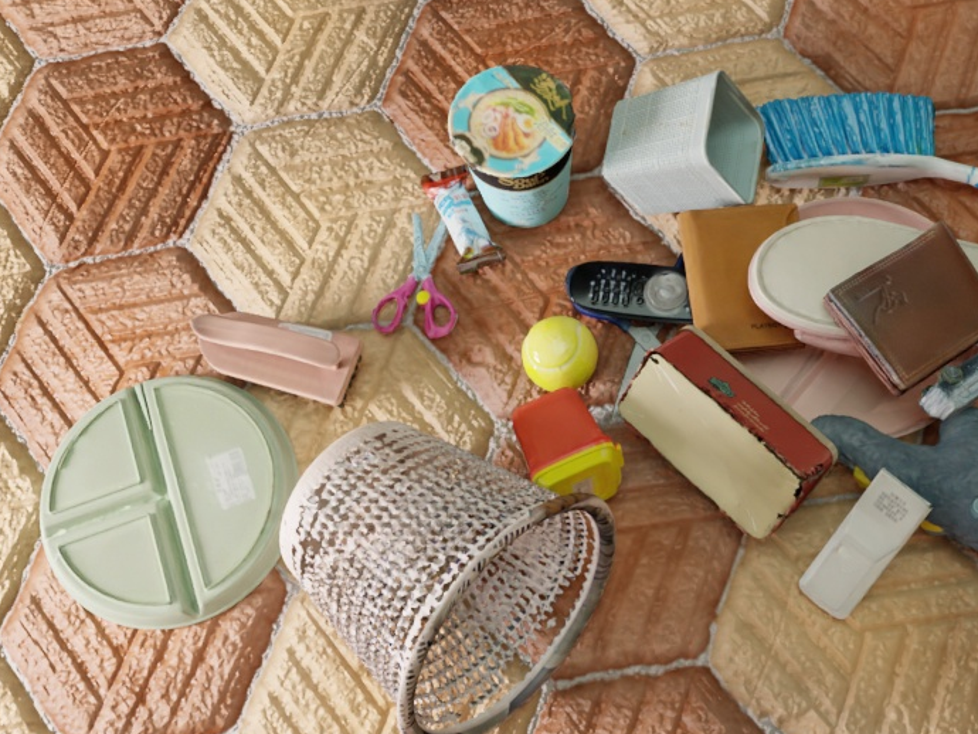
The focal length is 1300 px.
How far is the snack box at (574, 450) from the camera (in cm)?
107.0
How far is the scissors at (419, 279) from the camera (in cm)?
117.3
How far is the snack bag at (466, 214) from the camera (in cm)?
117.8
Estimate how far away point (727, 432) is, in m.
1.010
